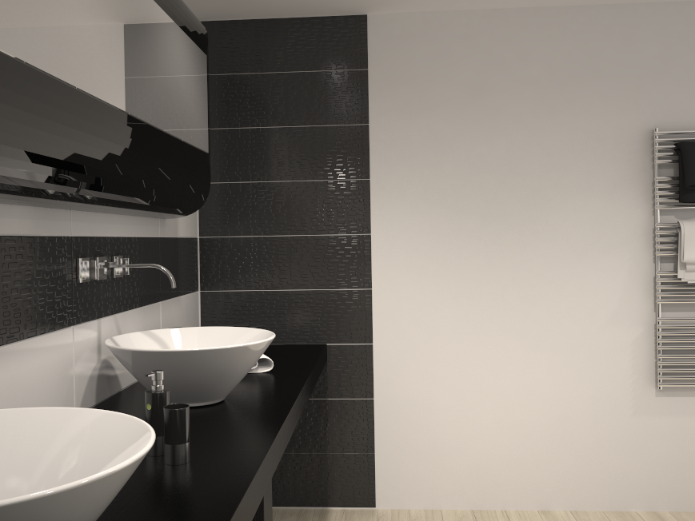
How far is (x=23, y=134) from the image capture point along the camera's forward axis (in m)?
1.43

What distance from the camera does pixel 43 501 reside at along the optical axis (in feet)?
2.98

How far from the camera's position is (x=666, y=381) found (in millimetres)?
3562

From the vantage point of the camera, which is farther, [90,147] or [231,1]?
[231,1]

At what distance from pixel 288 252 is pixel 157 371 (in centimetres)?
189

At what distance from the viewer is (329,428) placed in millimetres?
3651

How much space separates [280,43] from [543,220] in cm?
161

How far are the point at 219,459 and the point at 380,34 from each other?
2.51 metres

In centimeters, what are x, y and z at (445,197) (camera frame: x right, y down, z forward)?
(50, -32, 359)

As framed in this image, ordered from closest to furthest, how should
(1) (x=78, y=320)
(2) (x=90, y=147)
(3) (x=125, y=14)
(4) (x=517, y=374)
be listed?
(2) (x=90, y=147), (3) (x=125, y=14), (1) (x=78, y=320), (4) (x=517, y=374)

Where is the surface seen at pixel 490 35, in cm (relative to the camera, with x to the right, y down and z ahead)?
(72, -113, 355)

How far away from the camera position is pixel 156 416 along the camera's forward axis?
176 centimetres

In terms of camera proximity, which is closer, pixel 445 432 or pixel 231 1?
pixel 231 1

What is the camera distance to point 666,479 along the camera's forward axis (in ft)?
11.7

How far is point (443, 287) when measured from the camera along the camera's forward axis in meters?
3.60

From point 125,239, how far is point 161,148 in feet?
1.69

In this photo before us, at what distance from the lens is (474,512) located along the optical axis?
3595mm

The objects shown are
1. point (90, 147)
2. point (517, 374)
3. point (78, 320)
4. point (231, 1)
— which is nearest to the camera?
point (90, 147)

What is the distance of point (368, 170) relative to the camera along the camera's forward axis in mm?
3602

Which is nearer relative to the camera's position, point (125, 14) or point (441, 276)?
point (125, 14)

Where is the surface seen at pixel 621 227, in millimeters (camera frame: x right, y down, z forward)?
(1361, -166, 3552)

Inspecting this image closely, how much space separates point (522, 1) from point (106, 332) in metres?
2.49

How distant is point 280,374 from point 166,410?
3.78 feet
